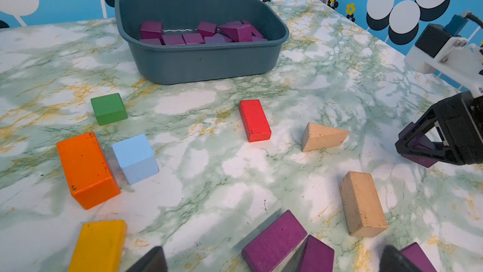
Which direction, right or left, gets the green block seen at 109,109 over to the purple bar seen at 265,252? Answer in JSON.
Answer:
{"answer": "right"}
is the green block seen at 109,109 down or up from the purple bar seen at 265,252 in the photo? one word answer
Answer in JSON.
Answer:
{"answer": "up"}
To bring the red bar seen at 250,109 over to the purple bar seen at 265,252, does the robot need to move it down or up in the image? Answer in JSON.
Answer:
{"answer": "down"}
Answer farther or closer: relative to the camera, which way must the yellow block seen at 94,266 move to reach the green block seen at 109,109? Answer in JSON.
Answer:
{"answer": "farther"}
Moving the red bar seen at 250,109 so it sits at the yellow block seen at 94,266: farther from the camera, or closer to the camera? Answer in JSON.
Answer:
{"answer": "closer"}
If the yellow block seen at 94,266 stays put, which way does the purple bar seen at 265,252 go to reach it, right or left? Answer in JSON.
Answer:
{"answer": "left"}
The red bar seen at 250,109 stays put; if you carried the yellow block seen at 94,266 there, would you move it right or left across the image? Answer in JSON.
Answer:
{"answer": "right"}
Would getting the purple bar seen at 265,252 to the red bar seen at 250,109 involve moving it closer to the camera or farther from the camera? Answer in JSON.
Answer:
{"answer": "farther"}
